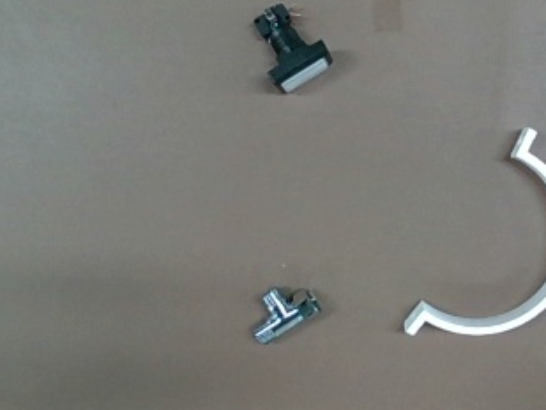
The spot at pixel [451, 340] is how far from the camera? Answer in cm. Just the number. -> 56.6
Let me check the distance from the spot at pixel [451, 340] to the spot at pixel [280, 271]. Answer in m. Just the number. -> 0.158
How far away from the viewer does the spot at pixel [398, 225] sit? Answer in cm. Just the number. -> 56.6
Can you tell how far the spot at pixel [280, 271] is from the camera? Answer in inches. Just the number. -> 22.9
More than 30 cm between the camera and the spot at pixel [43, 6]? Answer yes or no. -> yes
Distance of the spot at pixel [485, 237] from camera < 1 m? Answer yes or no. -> yes
